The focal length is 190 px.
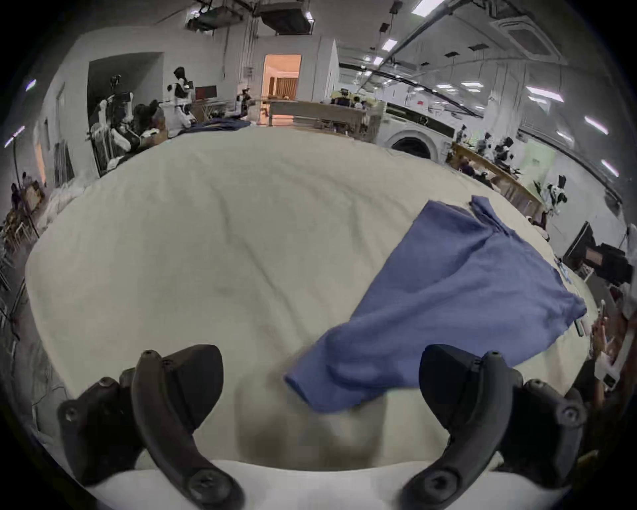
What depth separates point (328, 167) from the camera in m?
0.38

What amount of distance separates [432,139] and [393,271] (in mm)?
1450

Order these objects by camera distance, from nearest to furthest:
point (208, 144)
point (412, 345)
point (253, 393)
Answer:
point (253, 393) → point (412, 345) → point (208, 144)

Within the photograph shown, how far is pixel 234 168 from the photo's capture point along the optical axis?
32.1cm

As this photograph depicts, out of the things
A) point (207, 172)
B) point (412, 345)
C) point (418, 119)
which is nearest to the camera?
point (412, 345)

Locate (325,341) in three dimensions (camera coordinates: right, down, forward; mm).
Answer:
(5, 61, 125)

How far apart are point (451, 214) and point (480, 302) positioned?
6.46 inches

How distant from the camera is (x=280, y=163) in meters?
0.36

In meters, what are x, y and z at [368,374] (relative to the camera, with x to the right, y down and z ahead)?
(0.035, 0.083, 0.113)

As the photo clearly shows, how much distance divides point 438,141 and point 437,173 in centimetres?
81.5

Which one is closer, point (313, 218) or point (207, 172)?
point (313, 218)

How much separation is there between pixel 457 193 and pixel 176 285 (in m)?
0.69

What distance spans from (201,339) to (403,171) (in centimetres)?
59.3

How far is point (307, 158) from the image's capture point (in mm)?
409

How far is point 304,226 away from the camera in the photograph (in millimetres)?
217

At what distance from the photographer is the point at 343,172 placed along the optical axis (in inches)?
14.64

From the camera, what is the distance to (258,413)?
87 millimetres

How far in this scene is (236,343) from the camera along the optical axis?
0.12m

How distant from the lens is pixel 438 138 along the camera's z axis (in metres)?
1.04

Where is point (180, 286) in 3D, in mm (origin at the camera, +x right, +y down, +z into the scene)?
(-122, 27, 138)

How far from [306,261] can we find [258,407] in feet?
0.43

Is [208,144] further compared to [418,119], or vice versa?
[418,119]
